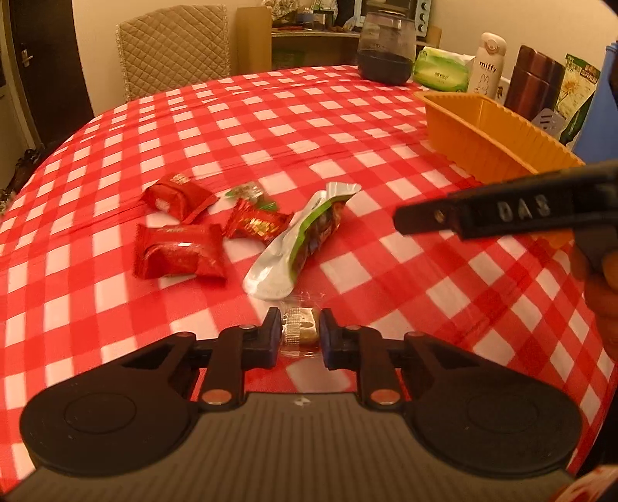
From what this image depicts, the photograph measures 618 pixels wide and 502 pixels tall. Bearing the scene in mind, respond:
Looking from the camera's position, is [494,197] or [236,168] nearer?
[494,197]

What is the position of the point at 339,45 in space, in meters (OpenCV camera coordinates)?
(0.198, -1.033, 1.232)

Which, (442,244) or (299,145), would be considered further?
(299,145)

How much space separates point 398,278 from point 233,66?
1327 mm

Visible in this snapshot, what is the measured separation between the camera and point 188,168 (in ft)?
0.913

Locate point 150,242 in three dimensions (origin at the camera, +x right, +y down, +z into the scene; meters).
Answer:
(-0.102, -0.001, 0.177)

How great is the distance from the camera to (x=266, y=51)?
878mm

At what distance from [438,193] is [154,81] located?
1061 mm

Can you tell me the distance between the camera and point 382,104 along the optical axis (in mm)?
431

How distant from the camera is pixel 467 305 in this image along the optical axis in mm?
181

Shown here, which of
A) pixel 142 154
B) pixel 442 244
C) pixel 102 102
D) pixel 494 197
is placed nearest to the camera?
pixel 494 197

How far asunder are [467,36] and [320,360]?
1.473 metres

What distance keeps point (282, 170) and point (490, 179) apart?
234mm

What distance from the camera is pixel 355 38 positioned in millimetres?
1188

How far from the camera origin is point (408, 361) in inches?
3.38

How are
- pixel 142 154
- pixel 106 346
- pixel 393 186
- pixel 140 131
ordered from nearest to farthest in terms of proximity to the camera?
pixel 106 346, pixel 393 186, pixel 142 154, pixel 140 131

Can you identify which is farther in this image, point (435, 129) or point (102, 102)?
point (102, 102)

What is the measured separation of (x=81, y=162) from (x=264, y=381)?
372 mm

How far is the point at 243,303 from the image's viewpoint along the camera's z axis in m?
0.180

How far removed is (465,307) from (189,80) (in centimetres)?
114.5

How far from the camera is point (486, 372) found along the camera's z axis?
6.2 cm

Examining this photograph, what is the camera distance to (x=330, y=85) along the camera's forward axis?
0.475 meters

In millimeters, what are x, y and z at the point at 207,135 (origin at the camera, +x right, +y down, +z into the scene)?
(-118, -136, 331)
